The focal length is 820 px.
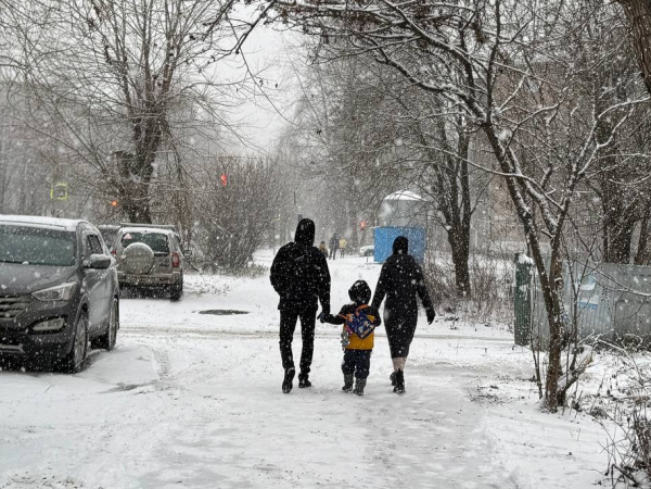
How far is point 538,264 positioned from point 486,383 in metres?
2.78

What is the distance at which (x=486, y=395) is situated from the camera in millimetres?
9478

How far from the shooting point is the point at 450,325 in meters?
18.3

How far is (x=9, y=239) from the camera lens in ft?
36.0

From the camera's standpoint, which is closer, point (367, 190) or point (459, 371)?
point (459, 371)

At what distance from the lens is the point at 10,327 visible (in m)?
9.48

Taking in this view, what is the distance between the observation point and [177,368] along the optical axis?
1108cm

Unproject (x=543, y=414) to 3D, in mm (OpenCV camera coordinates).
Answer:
(2189, 1710, 8176)

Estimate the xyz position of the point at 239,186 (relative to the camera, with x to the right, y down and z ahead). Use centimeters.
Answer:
(-331, -224, 3197)

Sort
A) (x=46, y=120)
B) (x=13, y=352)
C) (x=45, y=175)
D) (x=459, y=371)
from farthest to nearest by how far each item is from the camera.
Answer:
(x=45, y=175) > (x=46, y=120) > (x=459, y=371) > (x=13, y=352)

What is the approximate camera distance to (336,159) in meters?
21.8

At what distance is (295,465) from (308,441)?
825mm

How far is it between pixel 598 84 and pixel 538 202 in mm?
2825

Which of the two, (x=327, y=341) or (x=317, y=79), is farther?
(x=317, y=79)

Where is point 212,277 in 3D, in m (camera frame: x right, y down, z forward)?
(-4.10, 1.20, 30.13)

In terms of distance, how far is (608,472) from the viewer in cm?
558

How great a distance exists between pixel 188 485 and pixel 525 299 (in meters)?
9.95

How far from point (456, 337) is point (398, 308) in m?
6.79

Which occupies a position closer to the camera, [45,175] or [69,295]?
[69,295]

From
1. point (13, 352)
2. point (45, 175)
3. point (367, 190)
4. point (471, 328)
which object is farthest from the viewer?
point (45, 175)

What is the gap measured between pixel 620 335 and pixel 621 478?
9.33 m

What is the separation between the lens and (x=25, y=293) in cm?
965

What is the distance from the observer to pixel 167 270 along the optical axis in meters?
21.6
